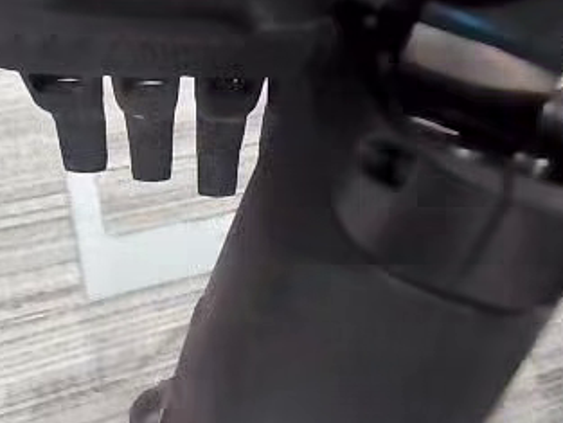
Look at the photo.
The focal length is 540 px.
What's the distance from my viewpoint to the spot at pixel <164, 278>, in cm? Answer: 59.3
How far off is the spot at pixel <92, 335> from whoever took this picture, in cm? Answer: 55.4
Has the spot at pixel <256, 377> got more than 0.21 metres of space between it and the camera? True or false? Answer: False
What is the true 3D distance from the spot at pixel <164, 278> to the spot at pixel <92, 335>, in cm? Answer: 9.7
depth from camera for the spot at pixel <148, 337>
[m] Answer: 0.573
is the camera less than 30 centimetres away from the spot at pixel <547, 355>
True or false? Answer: False
